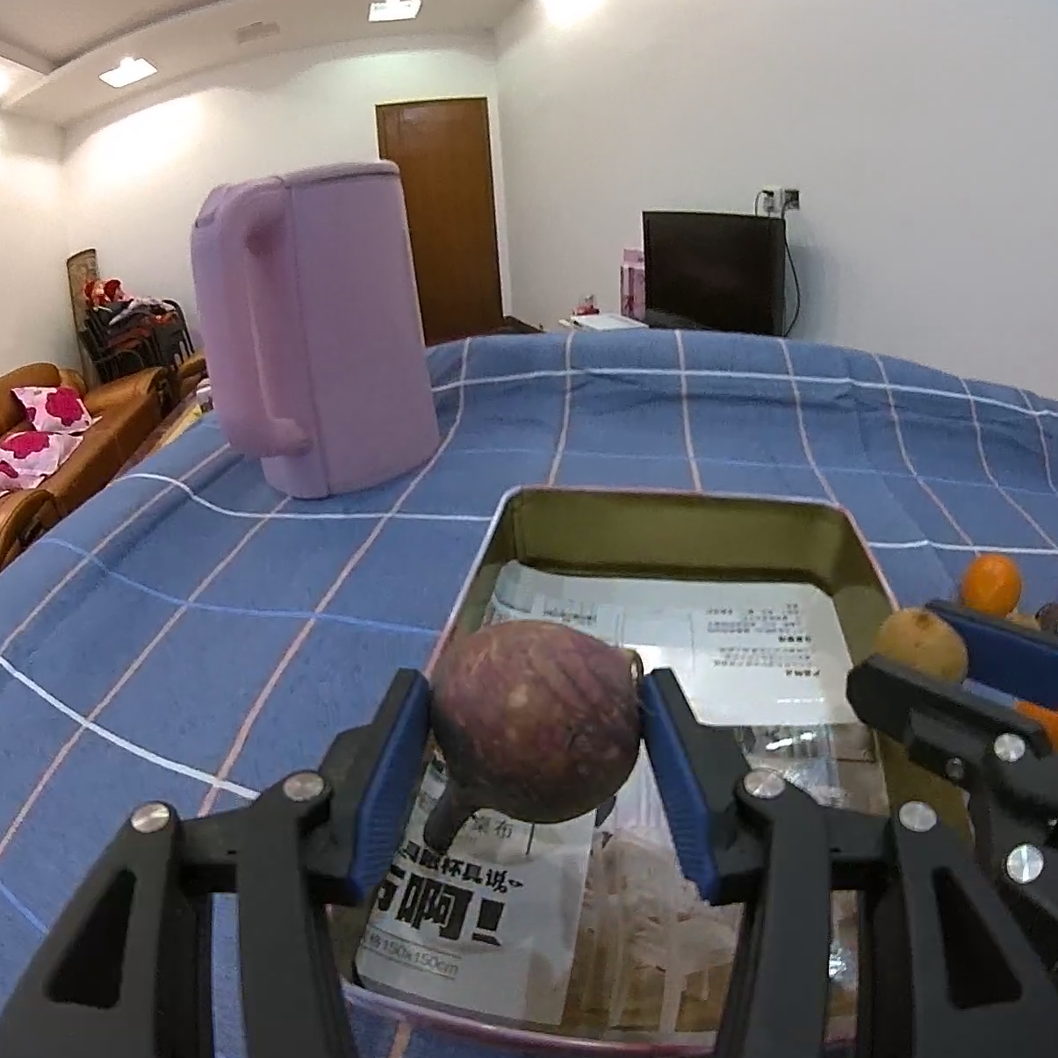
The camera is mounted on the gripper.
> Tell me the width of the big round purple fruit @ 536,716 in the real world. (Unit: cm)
4.3
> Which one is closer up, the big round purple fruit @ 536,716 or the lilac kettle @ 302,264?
big round purple fruit
